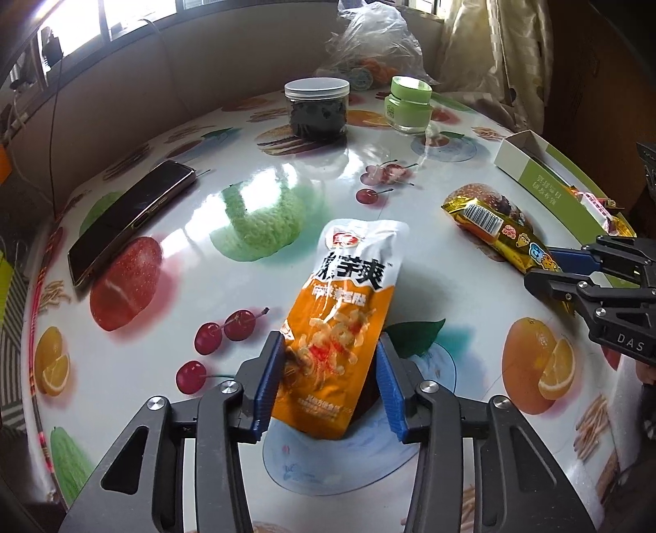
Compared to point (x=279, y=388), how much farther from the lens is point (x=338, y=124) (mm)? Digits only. 139
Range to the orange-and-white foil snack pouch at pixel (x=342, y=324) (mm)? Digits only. 106
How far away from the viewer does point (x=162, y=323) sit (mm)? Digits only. 132
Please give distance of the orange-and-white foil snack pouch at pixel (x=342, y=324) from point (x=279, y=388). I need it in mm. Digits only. 41
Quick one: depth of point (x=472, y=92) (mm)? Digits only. 482
